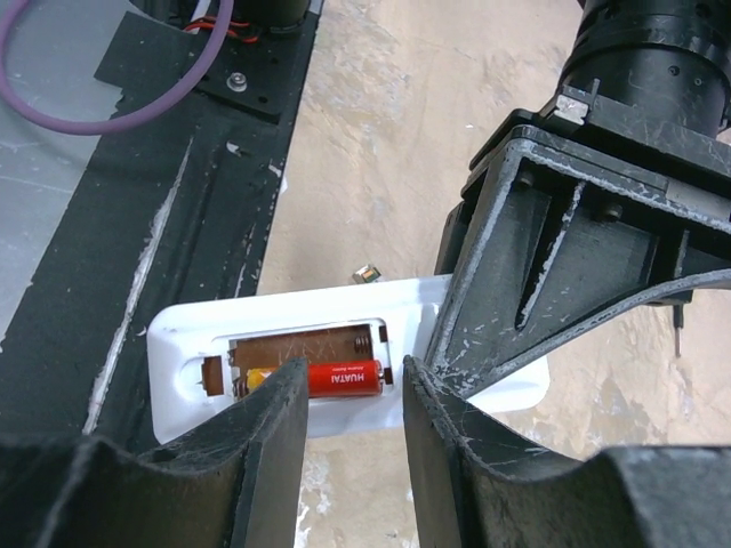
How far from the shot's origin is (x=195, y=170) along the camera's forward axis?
30.6 cm

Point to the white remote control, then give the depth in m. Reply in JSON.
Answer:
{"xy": [200, 330], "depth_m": 0.156}

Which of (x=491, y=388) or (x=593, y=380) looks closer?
(x=491, y=388)

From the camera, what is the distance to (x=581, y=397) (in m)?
0.35

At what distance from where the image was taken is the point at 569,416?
1.106 feet

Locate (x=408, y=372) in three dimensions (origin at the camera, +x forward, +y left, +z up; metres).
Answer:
(0.125, -0.011, -0.025)

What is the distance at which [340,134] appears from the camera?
363mm

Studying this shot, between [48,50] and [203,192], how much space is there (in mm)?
127

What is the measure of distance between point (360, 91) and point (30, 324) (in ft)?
0.91

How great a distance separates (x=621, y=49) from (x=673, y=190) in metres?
0.06

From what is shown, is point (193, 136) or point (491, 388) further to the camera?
point (193, 136)

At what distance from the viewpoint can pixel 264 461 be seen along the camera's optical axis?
0.243 feet

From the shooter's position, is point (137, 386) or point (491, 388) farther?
point (137, 386)

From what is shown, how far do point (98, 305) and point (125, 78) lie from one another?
0.15m

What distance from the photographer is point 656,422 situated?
36.6 cm

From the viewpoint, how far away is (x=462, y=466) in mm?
67

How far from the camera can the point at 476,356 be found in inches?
5.99

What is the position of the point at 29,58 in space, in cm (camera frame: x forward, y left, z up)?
(29.2, 20.0, 12.8)
